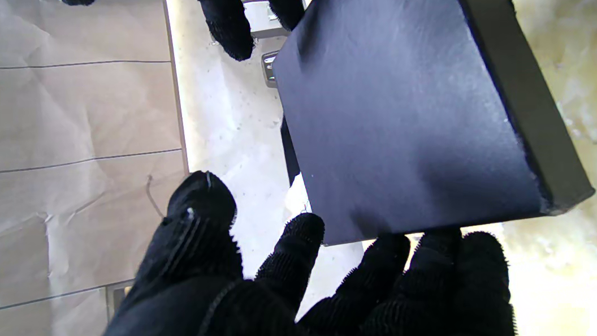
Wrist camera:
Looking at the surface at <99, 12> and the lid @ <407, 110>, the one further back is the surface at <99, 12>.
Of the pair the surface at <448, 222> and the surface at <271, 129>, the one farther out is the surface at <271, 129>.
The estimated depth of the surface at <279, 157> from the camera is 67.8 cm.
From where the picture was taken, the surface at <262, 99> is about 72.3 cm away.
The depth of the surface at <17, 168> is 54.3 cm.
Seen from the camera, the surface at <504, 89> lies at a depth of 10.1 cm.
